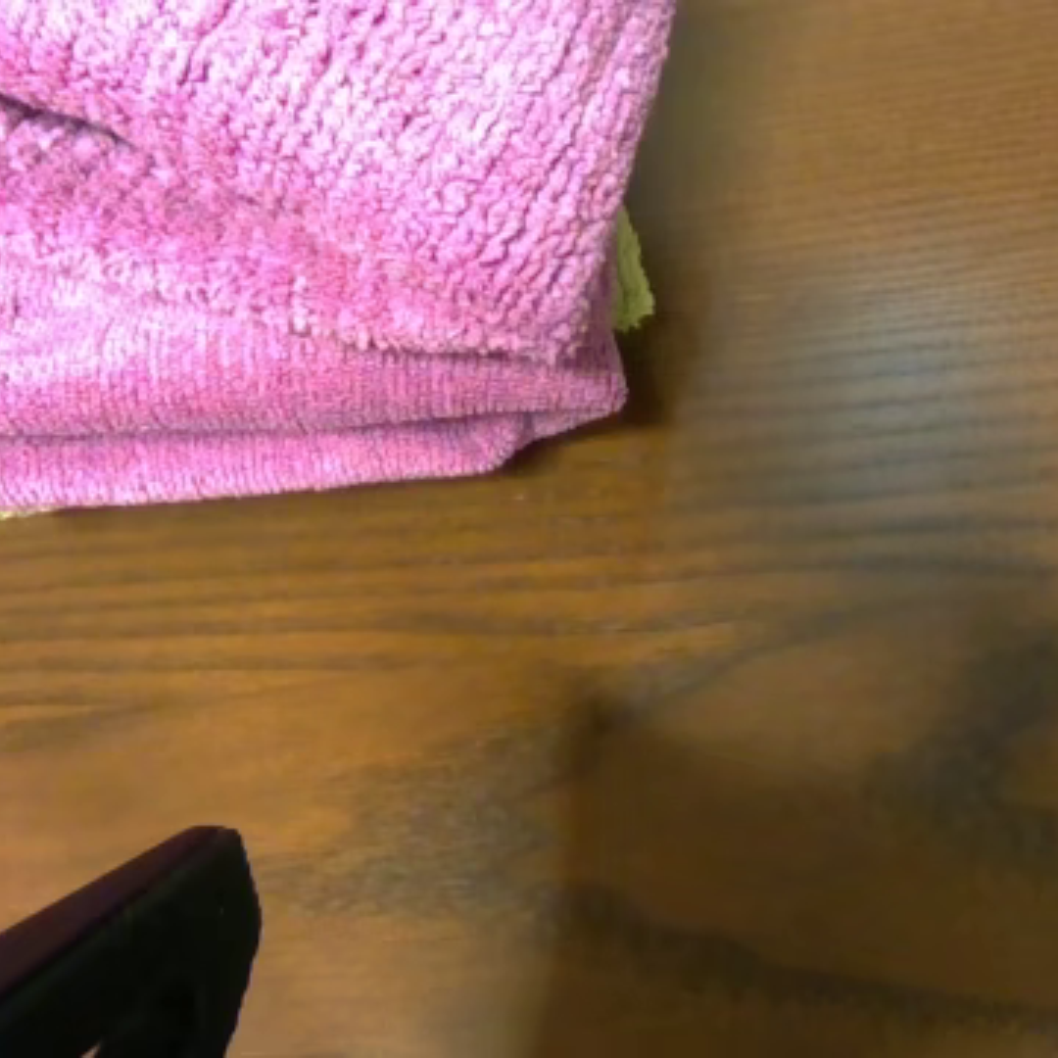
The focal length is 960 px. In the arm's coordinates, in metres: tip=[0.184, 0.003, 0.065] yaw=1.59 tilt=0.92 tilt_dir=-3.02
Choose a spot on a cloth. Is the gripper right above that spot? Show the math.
Cloth: pixel (171, 251)
Where the gripper would land: (725, 923)
Offset right in the image ≈ -0.071 m
Offset up in the image ≈ 0.084 m
Image right, in the arm's axes = (cos(yaw), sin(yaw)) = (cos(1.59), sin(1.59)) = (-0.019, 1.000)
Image up, in the arm's axes = (-sin(yaw), cos(yaw)) = (-1.000, -0.019)
Move = offset right × image right + offset up × image up = -0.071 × (-0.019, 1.000) + 0.084 × (-1.000, -0.019) = (-0.083, -0.073) m
Goal = tip + move = (0.184, 0.003) + (-0.083, -0.073) = (0.101, -0.070) m
Distance to move = √((-0.083)² + (-0.073)²) = 0.111 m
Lined up (within 0.02 m)? 0.111 ≥ 0.02, so no
